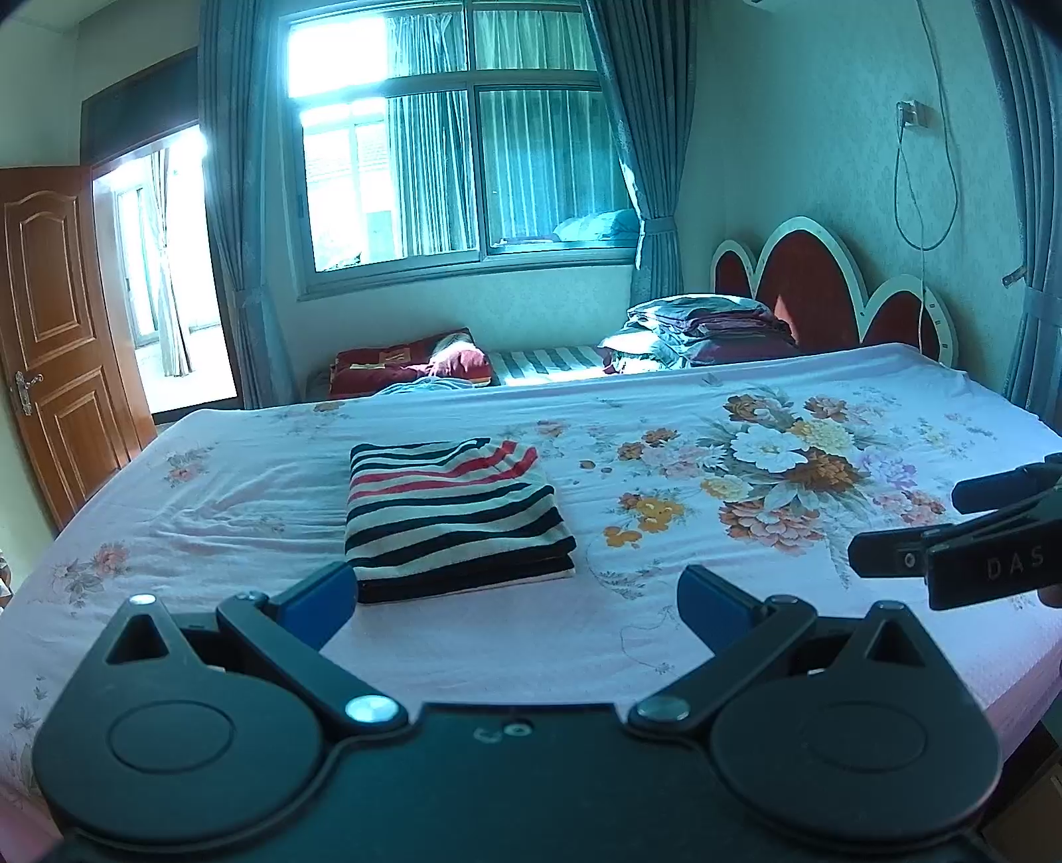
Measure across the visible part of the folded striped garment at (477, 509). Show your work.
Physical size: about 22.0 cm
Edges: (345, 527), (557, 499)
Apparent size = sqrt((557 - 345)^2 + (527 - 499)^2) = 214 px
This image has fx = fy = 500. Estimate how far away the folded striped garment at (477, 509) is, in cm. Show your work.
Depth = focal length * physical size / apparent size = 500 * 22.0 / 214 = 51.4 cm
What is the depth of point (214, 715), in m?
0.051
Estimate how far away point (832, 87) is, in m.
1.156
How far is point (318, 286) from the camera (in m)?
2.110
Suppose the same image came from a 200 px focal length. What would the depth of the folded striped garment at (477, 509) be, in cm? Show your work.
Depth = focal length * physical size / apparent size = 200 * 22.0 / 214 = 20.6 cm
